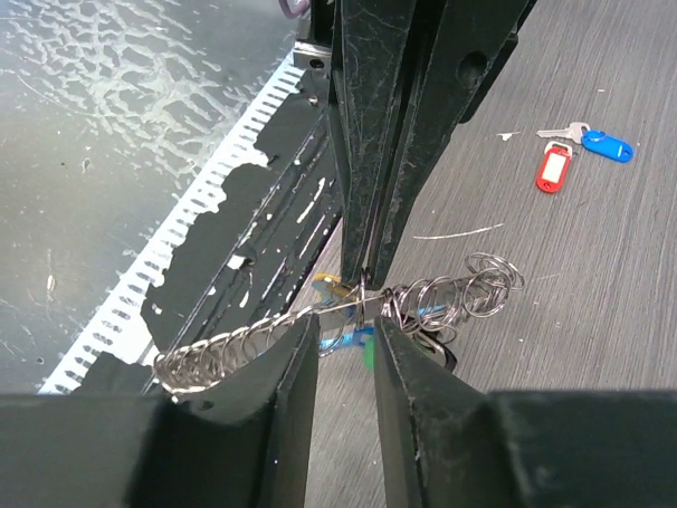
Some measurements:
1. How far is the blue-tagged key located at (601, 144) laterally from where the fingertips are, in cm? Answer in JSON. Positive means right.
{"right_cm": 23.8}
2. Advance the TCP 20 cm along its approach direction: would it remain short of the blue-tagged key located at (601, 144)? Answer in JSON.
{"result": true}
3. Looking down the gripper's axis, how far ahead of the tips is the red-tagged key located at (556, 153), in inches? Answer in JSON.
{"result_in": 10.2}
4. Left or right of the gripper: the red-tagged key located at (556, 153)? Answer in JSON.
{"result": "right"}
